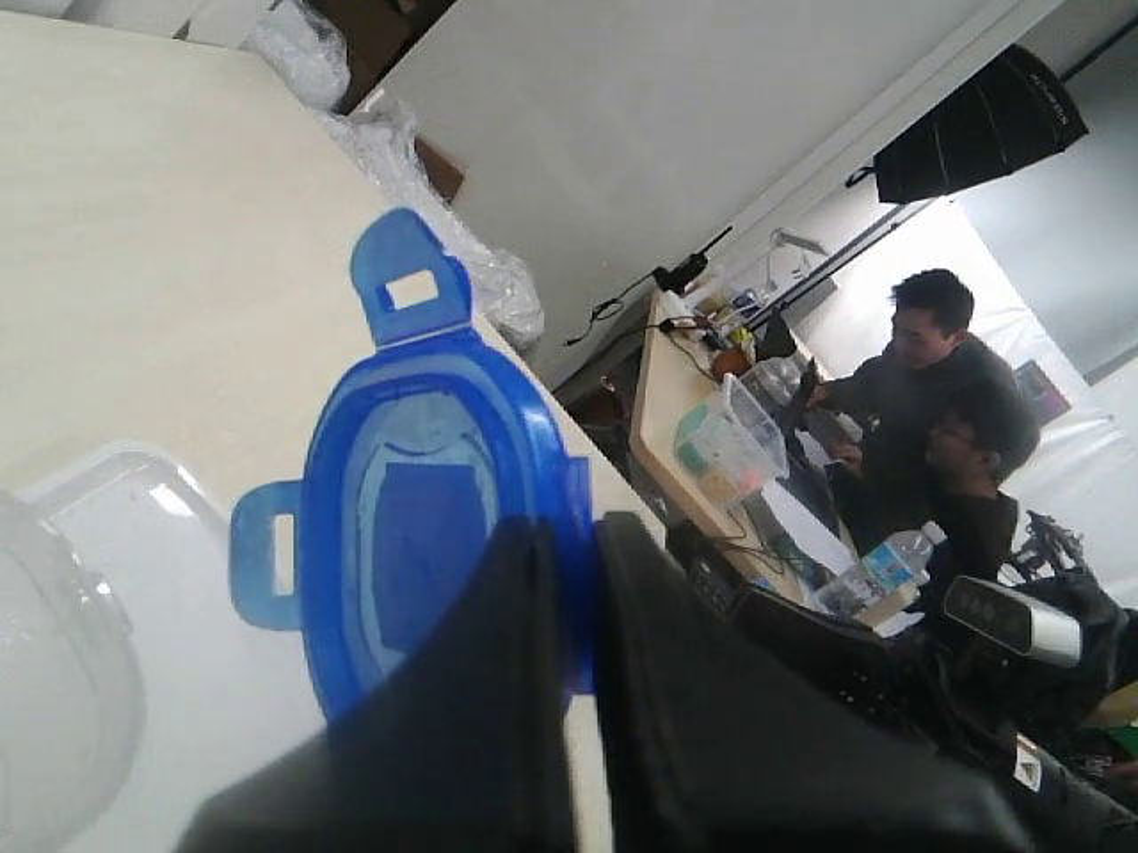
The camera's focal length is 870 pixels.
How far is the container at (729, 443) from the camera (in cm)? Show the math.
Physical size ≈ 15.5 cm
Edges: (696, 407), (762, 484)
Size in pixels = √((762 - 696)² + (484 - 407)²) = 101 px
Distance = focal length × physical size / size in pixels = 870 × 15.5 / 101 = 133.5 cm
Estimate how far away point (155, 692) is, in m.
0.36
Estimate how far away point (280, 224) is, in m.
0.72
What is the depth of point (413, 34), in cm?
260.8
